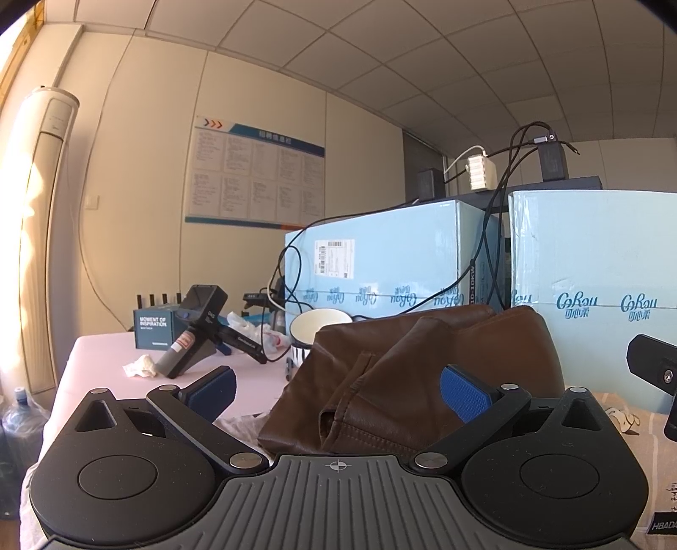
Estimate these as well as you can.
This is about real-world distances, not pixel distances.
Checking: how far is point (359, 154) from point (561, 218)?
about 2.77 metres

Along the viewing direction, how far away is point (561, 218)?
about 0.30 metres

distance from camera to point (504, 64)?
about 1.81 metres

